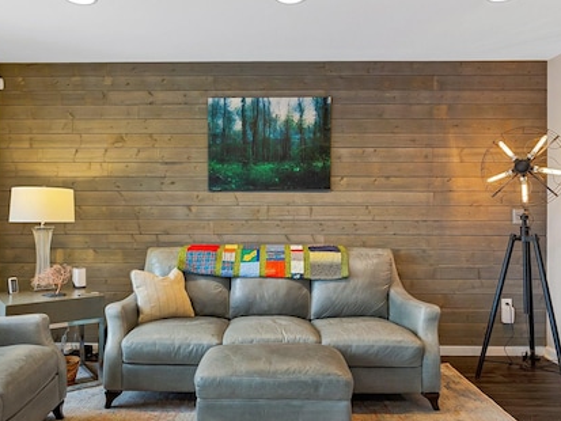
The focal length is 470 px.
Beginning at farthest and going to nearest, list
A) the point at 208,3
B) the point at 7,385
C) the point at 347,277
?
1. the point at 347,277
2. the point at 208,3
3. the point at 7,385

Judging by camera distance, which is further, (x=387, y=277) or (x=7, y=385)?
(x=387, y=277)

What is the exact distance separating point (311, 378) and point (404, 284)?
188 centimetres

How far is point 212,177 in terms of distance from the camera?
3.92 metres

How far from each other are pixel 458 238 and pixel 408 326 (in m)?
1.13

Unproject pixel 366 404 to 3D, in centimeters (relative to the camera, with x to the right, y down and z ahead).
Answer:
(54, 125, 305)

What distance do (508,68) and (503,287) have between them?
5.93ft

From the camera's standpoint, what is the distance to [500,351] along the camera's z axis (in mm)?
4037

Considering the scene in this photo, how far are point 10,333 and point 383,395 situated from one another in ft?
7.75

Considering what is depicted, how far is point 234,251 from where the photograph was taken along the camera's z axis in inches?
142

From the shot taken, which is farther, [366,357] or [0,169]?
[0,169]

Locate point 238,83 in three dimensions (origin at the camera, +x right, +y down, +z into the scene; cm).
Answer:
(-36, -106, 393)

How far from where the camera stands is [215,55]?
12.4 feet

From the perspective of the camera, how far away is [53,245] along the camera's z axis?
388 centimetres

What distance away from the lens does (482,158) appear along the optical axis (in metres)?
3.99

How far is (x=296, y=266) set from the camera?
140 inches

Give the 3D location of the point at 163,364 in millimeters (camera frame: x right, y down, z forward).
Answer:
(-729, 957, 2866)

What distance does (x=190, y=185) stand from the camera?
3933 mm

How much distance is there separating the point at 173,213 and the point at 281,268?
1070 millimetres

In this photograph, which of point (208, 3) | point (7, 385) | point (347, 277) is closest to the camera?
point (7, 385)

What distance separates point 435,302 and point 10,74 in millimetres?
4061

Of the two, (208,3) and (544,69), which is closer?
(208,3)

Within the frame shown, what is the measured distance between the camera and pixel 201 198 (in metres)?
3.93
